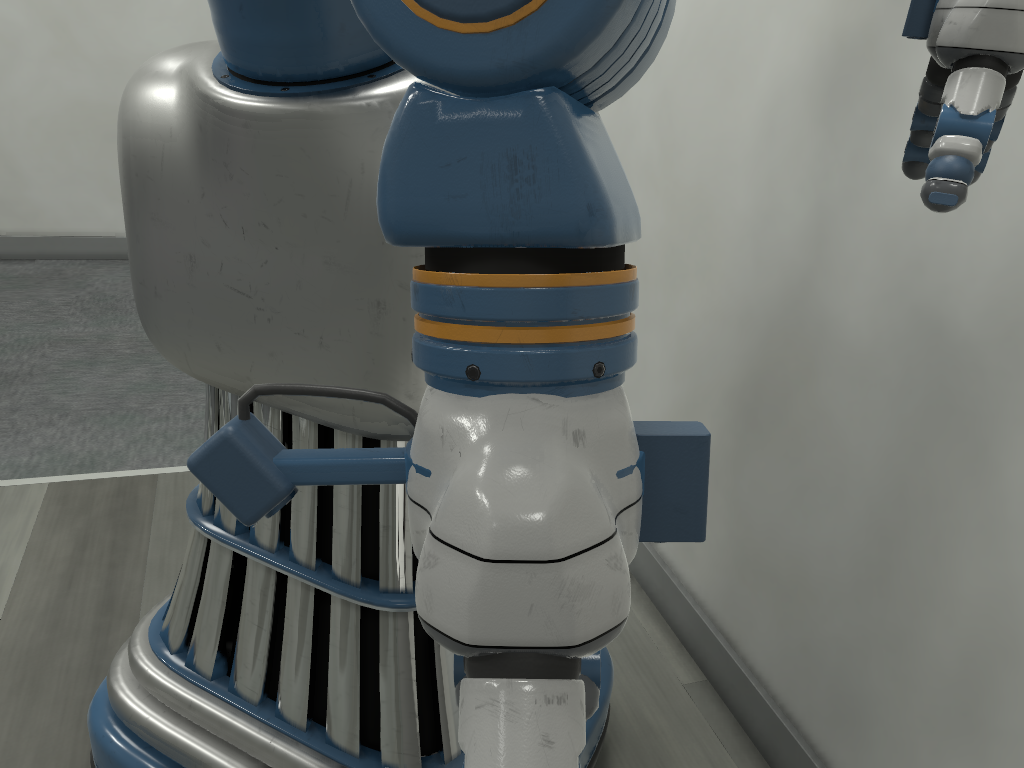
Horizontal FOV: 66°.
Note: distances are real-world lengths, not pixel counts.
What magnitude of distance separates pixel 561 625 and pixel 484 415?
50 mm

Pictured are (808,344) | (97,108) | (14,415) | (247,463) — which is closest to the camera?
(247,463)

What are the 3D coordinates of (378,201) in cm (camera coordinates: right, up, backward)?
(-3.1, 4.3, -18.5)

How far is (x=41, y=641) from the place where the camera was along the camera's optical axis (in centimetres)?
113.1

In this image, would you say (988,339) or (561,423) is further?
(988,339)

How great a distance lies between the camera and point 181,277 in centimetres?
62.0

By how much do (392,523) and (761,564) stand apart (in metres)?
0.595

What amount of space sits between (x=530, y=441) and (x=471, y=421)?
0.053 ft

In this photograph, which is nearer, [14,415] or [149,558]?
[149,558]

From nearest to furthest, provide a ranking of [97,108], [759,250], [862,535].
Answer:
[862,535]
[759,250]
[97,108]

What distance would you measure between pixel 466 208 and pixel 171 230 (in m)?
0.507

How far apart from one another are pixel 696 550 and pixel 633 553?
3.477ft

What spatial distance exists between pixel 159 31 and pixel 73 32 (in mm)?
249

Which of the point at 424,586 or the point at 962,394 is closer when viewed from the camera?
the point at 424,586

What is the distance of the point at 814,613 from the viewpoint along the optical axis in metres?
0.967

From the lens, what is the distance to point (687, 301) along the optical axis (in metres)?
1.204

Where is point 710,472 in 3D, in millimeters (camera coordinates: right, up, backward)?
(295, -131, -1168)

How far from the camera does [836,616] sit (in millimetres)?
931

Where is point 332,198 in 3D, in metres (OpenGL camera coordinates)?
(-0.121, 0.125, -0.529)

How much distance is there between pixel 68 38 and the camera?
245.6 cm

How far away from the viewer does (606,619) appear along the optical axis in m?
0.177

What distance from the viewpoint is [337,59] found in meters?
0.506

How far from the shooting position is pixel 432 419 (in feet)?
0.640
